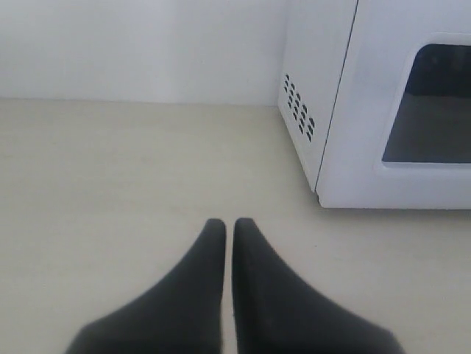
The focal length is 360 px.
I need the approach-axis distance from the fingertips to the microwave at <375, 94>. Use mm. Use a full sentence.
The forward offset of the microwave at <375, 94> from the gripper's fingertips along the tool axis is 238 millimetres.
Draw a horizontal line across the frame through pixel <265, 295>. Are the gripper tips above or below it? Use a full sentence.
The gripper tips appear above pixel <265, 295> in the frame.
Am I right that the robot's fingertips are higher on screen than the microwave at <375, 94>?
No.
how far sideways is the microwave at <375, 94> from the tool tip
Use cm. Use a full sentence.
The horizontal offset in the image from the tool tip to the microwave at <375, 94> is 13.0 centimetres to the right.
